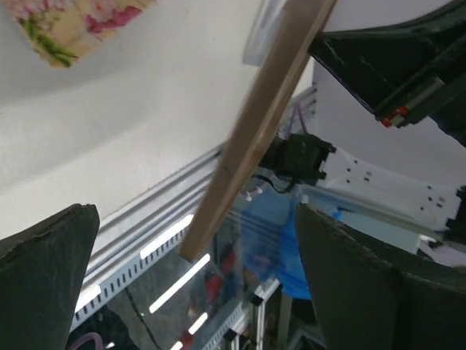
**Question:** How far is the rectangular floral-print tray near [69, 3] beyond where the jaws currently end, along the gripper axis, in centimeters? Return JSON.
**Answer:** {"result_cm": 23.1}

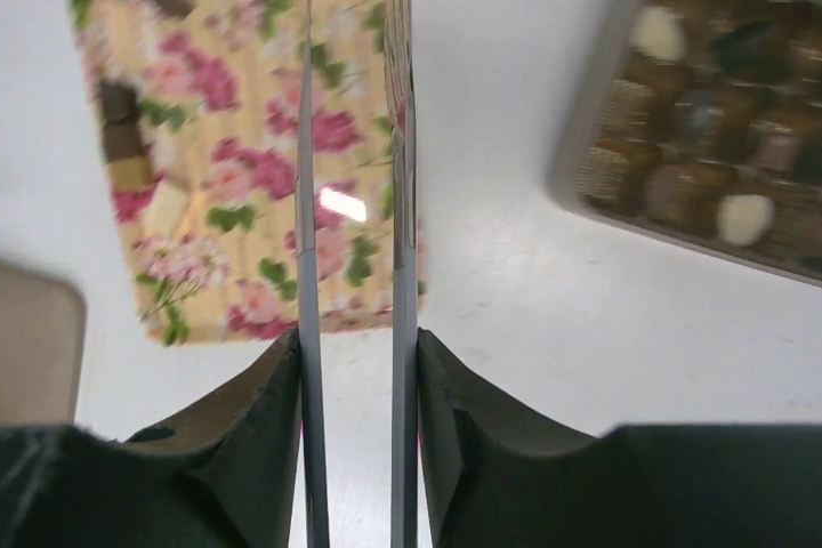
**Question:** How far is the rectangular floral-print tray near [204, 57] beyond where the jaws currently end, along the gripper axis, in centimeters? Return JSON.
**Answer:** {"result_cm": 24.4}

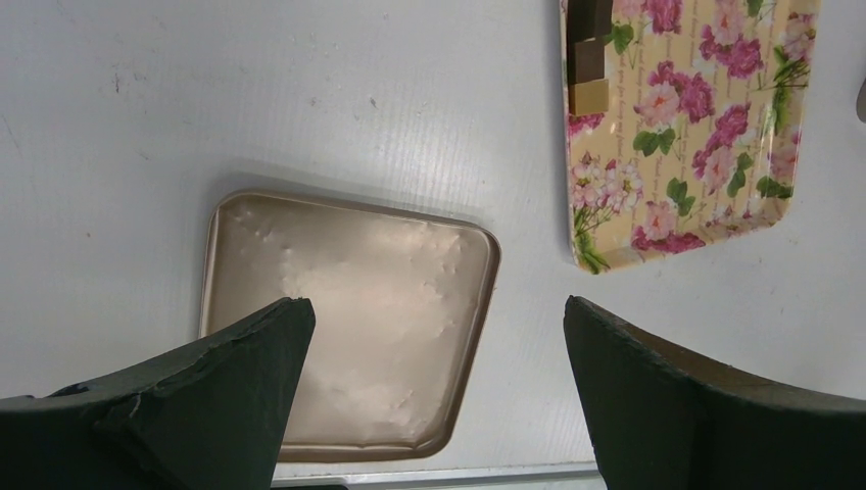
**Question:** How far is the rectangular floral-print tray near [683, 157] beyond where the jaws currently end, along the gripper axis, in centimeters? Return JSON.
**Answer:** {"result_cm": 19.1}

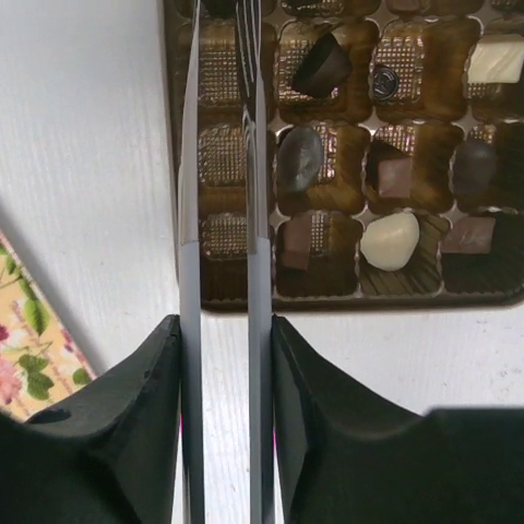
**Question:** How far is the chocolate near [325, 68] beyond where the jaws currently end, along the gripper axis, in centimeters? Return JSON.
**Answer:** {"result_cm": 13.0}

